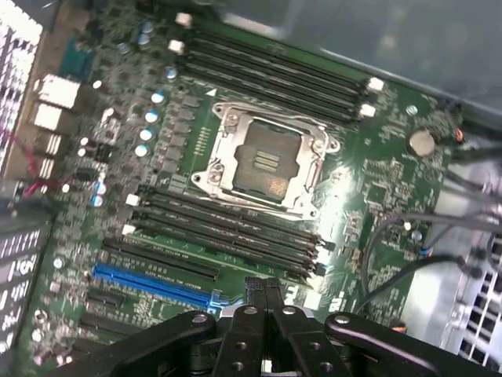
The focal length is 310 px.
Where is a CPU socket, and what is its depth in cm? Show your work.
Position in the image: (267, 156)
Edge pixels: (214, 144), (318, 176)
Apparent size = √((318 − 214)² + (176 − 144)²) = 109 px
Physical size ≈ 8.4 cm
Depth = focal length × physical size ÷ apparent size = 310 × 8.4 ÷ 109 = 23.9 cm
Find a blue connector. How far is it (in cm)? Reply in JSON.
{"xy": [121, 276], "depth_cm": 22.7}
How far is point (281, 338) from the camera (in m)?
0.09
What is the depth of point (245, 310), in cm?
10.9
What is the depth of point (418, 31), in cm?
17.8
